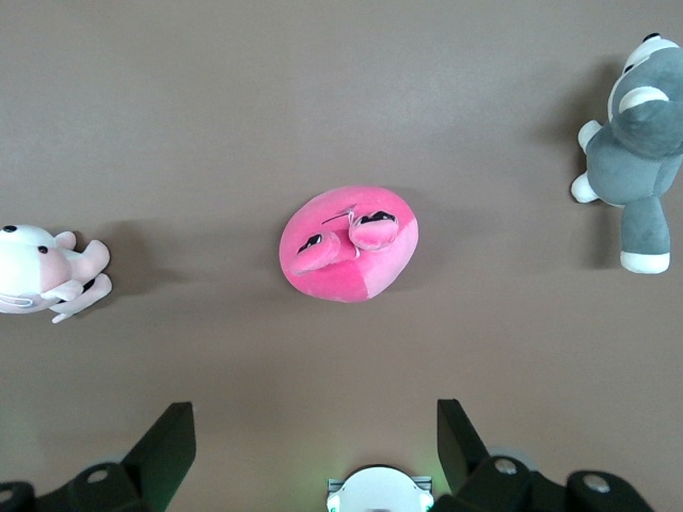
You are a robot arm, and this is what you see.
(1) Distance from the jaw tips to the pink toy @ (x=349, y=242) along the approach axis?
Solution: 12.2 inches
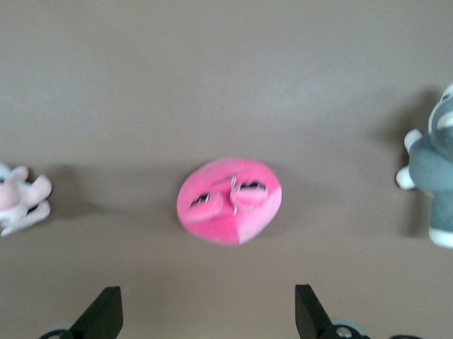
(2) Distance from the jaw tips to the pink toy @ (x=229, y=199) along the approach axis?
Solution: 11.1 inches
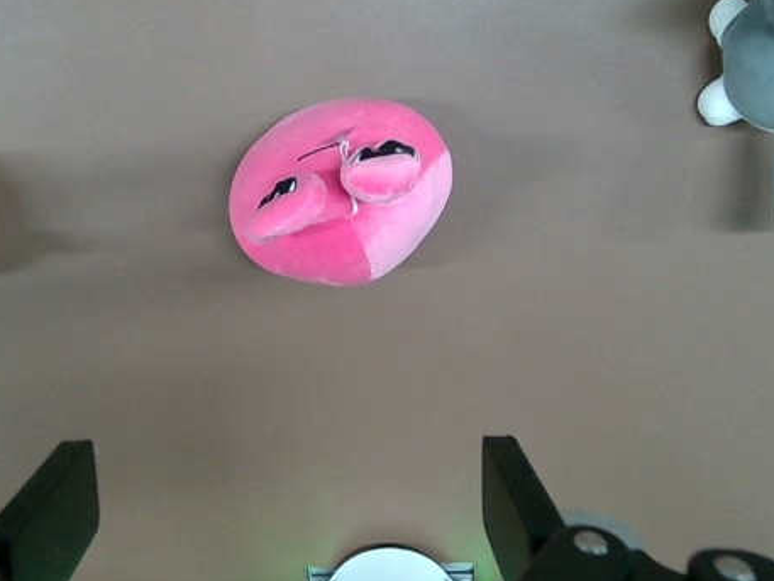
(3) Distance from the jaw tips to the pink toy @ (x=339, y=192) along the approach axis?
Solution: 11.9 inches
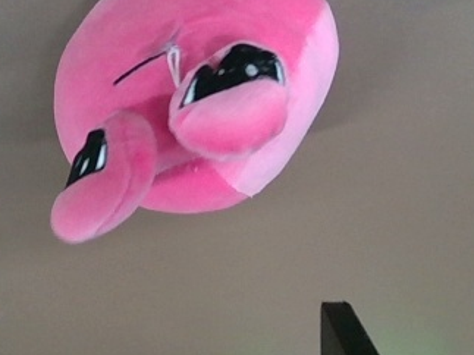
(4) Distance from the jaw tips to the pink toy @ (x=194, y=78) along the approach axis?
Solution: 3.9 inches
